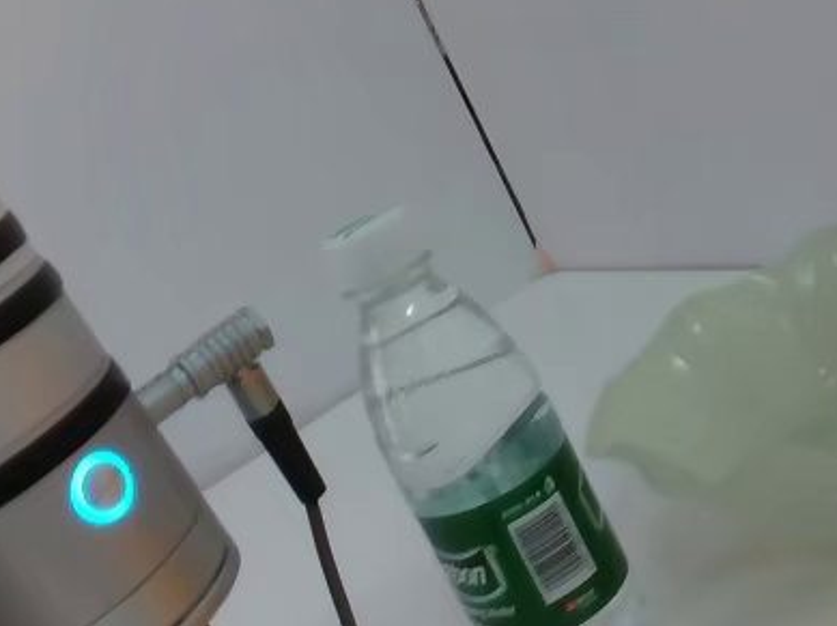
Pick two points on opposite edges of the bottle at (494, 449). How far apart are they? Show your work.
Physical size ~ 5.6 cm
Opposite edges: (408, 493), (558, 418)
Size in the image = sqrt((558 - 408)**2 + (493 - 418)**2) = 168 px
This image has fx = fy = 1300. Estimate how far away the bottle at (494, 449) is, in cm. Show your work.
Distance = focal length * physical size / size in the image = 1300 * 5.6 / 168 = 43.3 cm
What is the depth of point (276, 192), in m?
0.899
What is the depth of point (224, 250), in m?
0.882
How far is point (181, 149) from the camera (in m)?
0.869
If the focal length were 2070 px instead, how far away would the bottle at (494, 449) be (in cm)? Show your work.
Distance = focal length * physical size / size in the image = 2070 * 5.6 / 168 = 69.0 cm
